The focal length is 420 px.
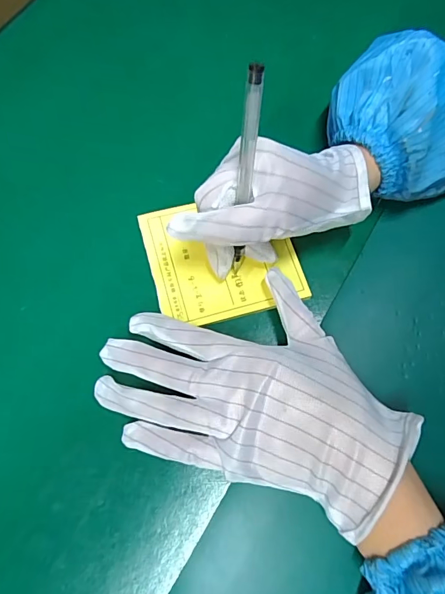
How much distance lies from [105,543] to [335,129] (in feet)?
1.05

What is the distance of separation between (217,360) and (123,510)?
10.7 cm

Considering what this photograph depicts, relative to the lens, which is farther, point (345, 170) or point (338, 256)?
point (338, 256)

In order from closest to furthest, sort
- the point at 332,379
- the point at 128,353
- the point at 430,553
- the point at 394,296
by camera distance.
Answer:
the point at 430,553 → the point at 332,379 → the point at 128,353 → the point at 394,296

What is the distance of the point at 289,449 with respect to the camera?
0.783 feet

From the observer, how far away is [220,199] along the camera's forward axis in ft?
0.84

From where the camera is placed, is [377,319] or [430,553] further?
[377,319]

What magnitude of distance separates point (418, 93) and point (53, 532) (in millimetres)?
354

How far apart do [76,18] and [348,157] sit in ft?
1.08

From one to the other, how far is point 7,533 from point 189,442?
0.397 feet

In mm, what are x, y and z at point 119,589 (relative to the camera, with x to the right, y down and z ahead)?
(-58, 165, 239)

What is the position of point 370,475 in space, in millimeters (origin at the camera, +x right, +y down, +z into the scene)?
(78, 94, 221)

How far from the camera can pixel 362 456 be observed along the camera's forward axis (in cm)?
22.5

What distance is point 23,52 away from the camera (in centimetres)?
39.4

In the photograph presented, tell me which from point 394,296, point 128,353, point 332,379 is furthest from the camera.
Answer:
point 394,296

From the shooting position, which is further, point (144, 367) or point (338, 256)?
point (338, 256)

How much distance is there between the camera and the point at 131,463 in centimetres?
26.6

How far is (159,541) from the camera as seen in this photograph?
249 mm

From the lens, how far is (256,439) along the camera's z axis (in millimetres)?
243

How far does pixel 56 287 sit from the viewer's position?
31.8 centimetres

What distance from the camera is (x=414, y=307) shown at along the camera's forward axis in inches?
11.94

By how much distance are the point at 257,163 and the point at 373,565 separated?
0.749 feet

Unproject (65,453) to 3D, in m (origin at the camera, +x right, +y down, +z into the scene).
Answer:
(-0.099, 0.099, 0.267)
